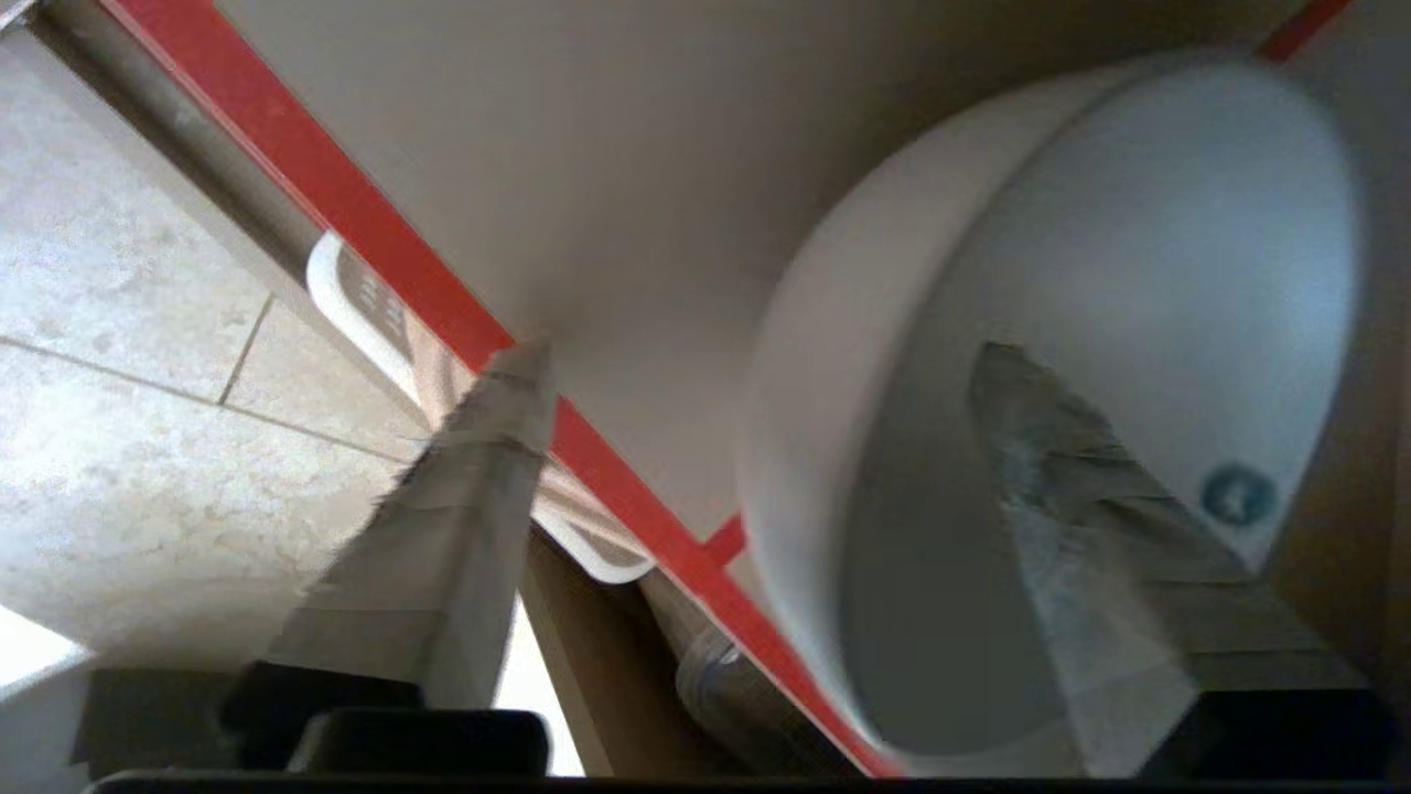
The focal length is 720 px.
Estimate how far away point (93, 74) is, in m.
0.380
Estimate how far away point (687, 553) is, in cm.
16.3
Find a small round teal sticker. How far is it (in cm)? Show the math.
Pixel: (1237, 497)
Opposite edges: (1229, 524), (1248, 468)
Size in the image = √((1248 - 1229)² + (524 - 468)²) = 59 px
Real size ≈ 1.2 cm
Distance = focal length · real size / size in the image = 720 · 1.2 / 59 = 14.6 cm
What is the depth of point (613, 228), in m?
0.124
